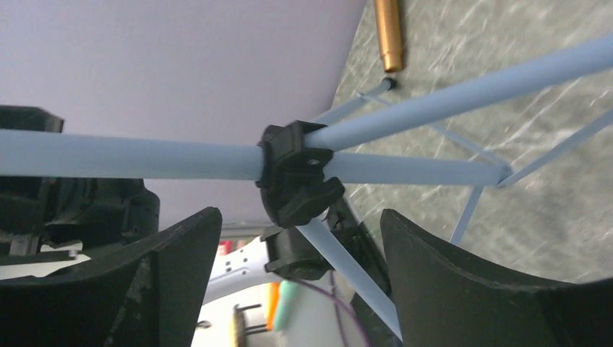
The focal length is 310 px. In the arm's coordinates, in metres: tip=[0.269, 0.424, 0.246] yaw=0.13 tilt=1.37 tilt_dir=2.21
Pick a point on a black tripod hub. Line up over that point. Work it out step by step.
Black tripod hub: pixel (296, 173)
Where the gripper would land: (589, 214)
Offset right in the image ≈ -0.008 m
Offset up in the image ≈ 0.019 m
Image right, in the arm's axes = (cos(yaw), sin(yaw)) = (cos(0.13), sin(0.13)) = (0.992, 0.130)
Image up, in the arm's axes = (-sin(yaw), cos(yaw)) = (-0.130, 0.992)
Move = offset right × image right + offset up × image up = -0.008 × (0.992, 0.130) + 0.019 × (-0.130, 0.992) = (-0.010, 0.018) m
New position = tip + move = (0.269, 0.424) + (-0.010, 0.018) = (0.259, 0.442) m
Distance to move = √((-0.010)² + 0.018²) = 0.021 m
Lined up before moving (within 0.02 m)? 0.021 ≥ 0.02, so no
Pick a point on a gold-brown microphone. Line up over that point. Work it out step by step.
Gold-brown microphone: pixel (387, 32)
Where the gripper would land: (589, 214)
Offset right in the image ≈ -0.186 m
Offset up in the image ≈ 0.250 m
Image right, in the arm's axes = (cos(yaw), sin(yaw)) = (cos(0.13), sin(0.13)) = (0.992, 0.130)
Image up, in the arm's axes = (-sin(yaw), cos(yaw)) = (-0.130, 0.992)
Move = offset right × image right + offset up × image up = -0.186 × (0.992, 0.130) + 0.250 × (-0.130, 0.992) = (-0.217, 0.224) m
New position = tip + move = (0.269, 0.424) + (-0.217, 0.224) = (0.052, 0.648) m
Distance to move = √((-0.217)² + 0.224²) = 0.312 m
Lined up before moving (within 0.02 m)? 0.312 ≥ 0.02, so no
